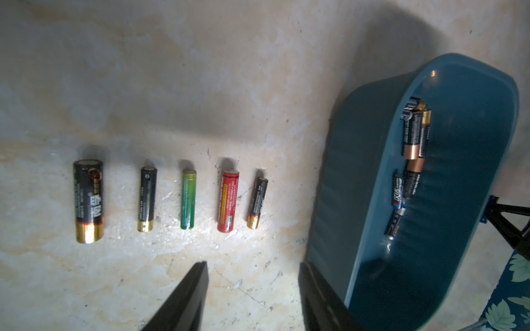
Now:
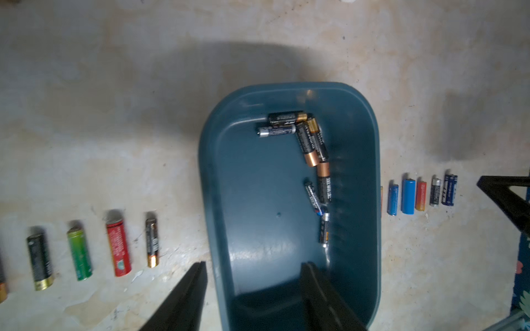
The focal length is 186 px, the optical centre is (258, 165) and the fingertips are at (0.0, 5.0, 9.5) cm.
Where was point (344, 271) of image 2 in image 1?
[406, 267]
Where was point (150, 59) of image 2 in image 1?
out of view
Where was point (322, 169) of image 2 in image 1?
[415, 164]
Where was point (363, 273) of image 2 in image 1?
[433, 273]
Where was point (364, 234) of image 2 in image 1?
[449, 235]
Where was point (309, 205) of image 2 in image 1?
[389, 197]
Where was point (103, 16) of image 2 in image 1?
out of view
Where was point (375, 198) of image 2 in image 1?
[481, 203]
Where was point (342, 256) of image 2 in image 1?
[408, 252]
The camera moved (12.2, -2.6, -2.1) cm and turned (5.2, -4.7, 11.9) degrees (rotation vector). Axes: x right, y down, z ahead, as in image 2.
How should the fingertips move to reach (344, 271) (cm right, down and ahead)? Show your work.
Match in image 1: (406, 267)
Lens distortion: small
Corrected for the turn = (406, 267) rotated by (-5.2, 4.7, -11.9) degrees = (464, 260)
Parallax in x = 464 − 344 = 120 px
Pixels from centre = 464 − 258 = 206 px
Depth = (focal length × move right − pixels from centre × move ahead) / parallax = (186 × 12.2 − 206 × (-2.1)) / 120 = (2269.2 − (-432.6)) / 120 = 2701.8 / 120 = 22.5 cm
Right of the camera ≈ 10.5 cm
Down from the camera ≈ 12.0 cm
From the fingertips = (right, down, depth) − fingertips = (10.5, 12.0, 22.5) − (0.0, 5.0, 9.5) = (10.5, 7.0, 13.0) cm
Would closing now pinch that exact spot? no
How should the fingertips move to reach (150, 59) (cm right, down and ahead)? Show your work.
Match in image 1: out of view, so can't triangulate
Depth by eye ≈ 16.9 cm
Right of the camera ≈ -9.9 cm
Down from the camera ≈ -9.1 cm
From the fingertips = (right, down, depth) − fingertips = (-9.9, -9.1, 16.9) − (0.0, 5.0, 9.5) = (-9.9, -14.1, 7.4) cm
Would closing now pinch that exact spot? no
